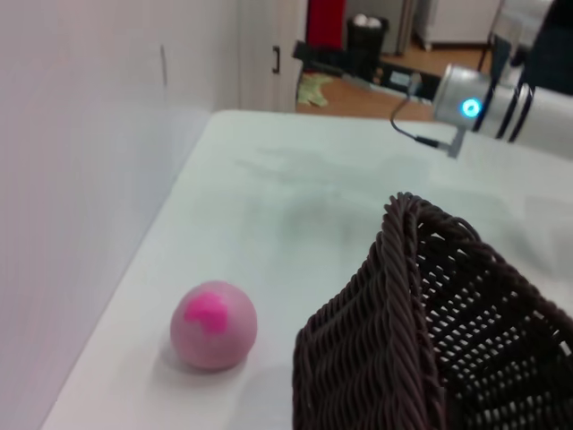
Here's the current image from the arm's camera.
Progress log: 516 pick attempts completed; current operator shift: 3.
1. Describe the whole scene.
A round pink object with a brighter pink patch sits on a white table, next to a dark brown woven basket. A robot arm reaches in from the right in the background. A pale upright surface runs along the left side, and part of a room with a brown floor is visible behind the table.
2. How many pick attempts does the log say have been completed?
The log says 516 pick attempts have been completed.
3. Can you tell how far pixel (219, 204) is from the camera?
It's roughly 622 mm from the lens.
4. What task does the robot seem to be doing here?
It seems to be putting a round pink object into a woven basket.
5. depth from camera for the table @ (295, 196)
The depth is 647 mm.
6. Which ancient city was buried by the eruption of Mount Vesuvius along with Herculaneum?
Pompeii
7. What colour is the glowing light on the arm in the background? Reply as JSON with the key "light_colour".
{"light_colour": "blue"}
